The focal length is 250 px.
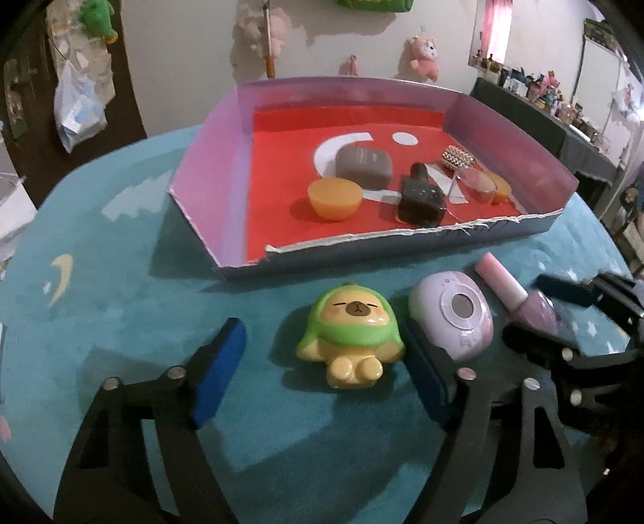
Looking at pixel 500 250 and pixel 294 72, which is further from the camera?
pixel 294 72

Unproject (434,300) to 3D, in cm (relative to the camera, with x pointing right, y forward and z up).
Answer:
(5.6, 11.1, -2.1)

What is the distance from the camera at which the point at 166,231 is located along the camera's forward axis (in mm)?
170

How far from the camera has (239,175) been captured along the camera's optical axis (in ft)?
0.66

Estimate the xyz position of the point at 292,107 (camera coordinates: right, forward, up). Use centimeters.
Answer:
(-3.2, 25.4, 17.7)

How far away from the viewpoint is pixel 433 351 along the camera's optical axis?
0.08m

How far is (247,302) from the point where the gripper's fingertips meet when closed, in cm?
4.1

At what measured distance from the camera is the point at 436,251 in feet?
0.51

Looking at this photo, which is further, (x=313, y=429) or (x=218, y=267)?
(x=218, y=267)

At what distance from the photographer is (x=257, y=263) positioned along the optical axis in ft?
0.38

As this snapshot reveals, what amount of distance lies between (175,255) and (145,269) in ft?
0.09

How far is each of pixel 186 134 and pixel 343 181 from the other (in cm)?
26.7

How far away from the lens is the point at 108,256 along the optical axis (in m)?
0.15

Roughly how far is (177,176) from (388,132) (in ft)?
0.85

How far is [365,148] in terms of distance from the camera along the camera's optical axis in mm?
208

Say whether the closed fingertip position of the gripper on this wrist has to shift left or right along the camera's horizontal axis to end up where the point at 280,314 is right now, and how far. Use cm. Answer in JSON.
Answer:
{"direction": "left", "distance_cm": 2.1}

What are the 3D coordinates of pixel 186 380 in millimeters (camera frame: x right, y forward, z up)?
(-42, 64, -39)

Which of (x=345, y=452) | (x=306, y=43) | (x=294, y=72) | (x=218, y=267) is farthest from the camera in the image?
(x=294, y=72)

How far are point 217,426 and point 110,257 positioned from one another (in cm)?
16.0

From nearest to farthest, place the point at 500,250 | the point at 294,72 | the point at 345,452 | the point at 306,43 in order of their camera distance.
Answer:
the point at 345,452
the point at 500,250
the point at 306,43
the point at 294,72

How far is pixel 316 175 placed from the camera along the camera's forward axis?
0.21 metres

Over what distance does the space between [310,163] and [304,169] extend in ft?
0.04

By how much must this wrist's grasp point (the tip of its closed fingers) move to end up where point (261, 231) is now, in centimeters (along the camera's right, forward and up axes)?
(-3.9, 3.3, 5.2)

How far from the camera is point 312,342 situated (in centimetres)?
9.6

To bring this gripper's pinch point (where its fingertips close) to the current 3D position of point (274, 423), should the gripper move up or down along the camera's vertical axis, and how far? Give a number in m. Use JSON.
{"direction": "down", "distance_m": 0.042}

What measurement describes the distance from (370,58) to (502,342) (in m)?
1.26

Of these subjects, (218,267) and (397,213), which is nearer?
(218,267)
